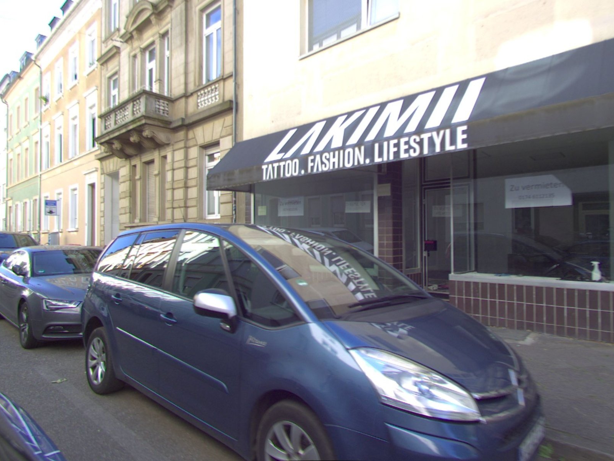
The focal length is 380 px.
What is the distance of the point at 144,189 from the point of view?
1355 cm

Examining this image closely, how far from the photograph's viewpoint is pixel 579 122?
3849 millimetres

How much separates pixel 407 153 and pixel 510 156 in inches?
187

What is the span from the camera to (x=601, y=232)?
12.8 m

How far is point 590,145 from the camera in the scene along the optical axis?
761 cm

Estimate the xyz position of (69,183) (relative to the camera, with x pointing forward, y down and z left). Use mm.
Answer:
(19518, -2236, 11722)

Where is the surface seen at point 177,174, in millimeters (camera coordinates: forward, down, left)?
(11709, -1647, 3861)

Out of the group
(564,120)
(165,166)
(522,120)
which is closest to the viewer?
(564,120)

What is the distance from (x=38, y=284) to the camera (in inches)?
221

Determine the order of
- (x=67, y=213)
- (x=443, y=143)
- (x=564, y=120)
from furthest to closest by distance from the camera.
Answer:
1. (x=67, y=213)
2. (x=443, y=143)
3. (x=564, y=120)

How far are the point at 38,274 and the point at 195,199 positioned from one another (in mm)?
5396

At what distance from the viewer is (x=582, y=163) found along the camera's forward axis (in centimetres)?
934

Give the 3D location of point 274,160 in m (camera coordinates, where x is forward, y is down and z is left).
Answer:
(7.08, -1.26, 0.59)

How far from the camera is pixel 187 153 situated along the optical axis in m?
11.5

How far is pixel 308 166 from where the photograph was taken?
21.1ft

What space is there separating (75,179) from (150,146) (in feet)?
29.2

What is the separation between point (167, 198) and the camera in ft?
39.8

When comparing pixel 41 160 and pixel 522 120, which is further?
pixel 41 160

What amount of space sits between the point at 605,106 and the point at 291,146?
15.7 feet

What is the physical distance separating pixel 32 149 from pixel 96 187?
12.0 m

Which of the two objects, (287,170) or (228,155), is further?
(228,155)

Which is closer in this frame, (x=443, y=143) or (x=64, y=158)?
(x=443, y=143)

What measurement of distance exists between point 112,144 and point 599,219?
57.9 feet
